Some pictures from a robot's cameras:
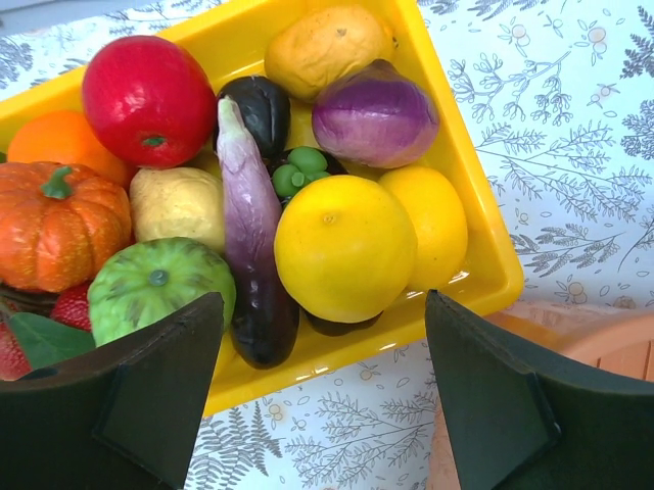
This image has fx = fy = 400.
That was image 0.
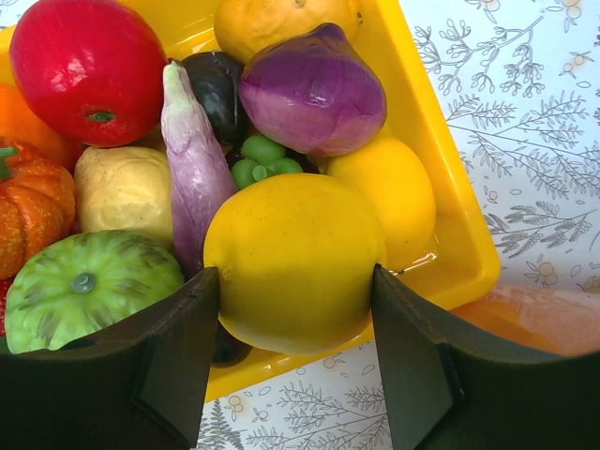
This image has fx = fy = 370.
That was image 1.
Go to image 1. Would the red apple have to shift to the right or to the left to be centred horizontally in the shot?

Right.

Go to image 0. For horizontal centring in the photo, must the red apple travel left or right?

Right.

